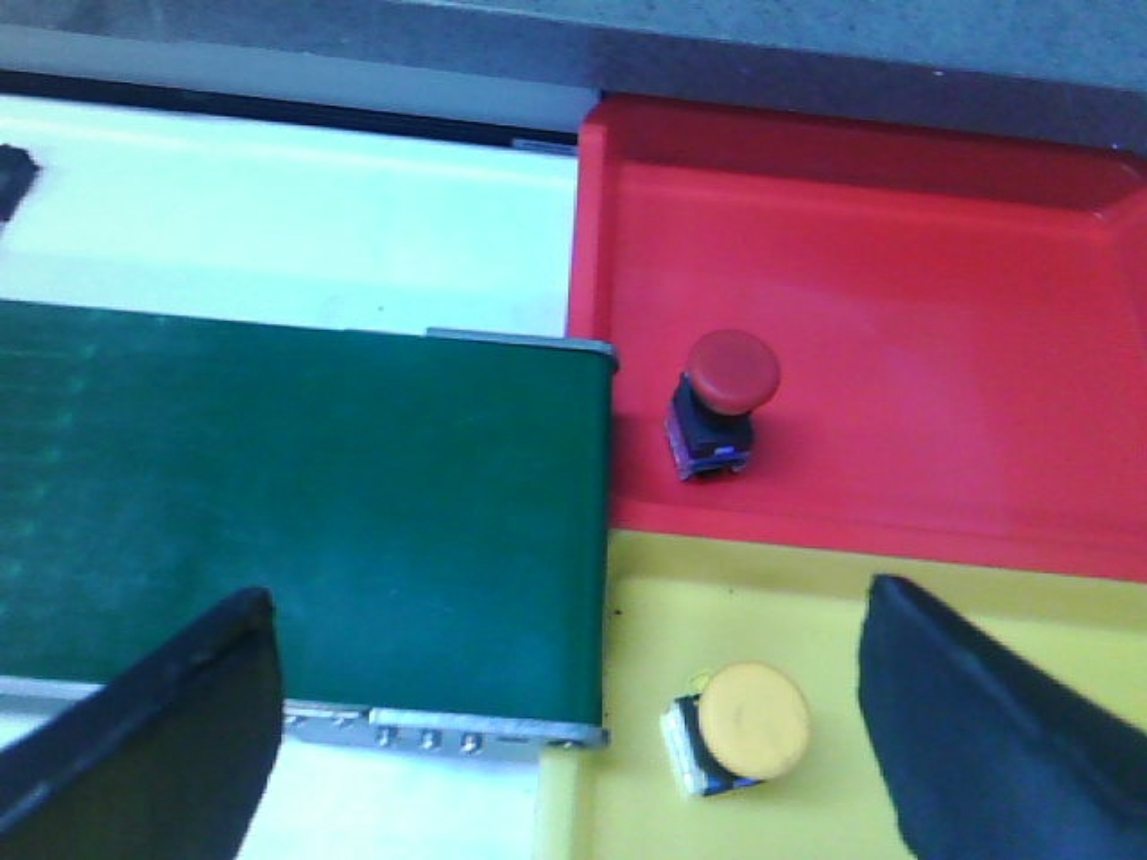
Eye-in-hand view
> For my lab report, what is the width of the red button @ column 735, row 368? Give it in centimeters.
roughly 3.6 cm
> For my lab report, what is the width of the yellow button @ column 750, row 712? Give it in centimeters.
roughly 3.7 cm
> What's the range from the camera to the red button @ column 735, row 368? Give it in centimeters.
Depth: 35.4 cm.
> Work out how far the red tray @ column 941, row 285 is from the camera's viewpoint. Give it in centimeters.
I'd estimate 48.0 cm.
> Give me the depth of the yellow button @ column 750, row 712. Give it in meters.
Approximately 0.296 m.
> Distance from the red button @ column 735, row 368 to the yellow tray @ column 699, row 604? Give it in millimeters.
That's roughly 108 mm.
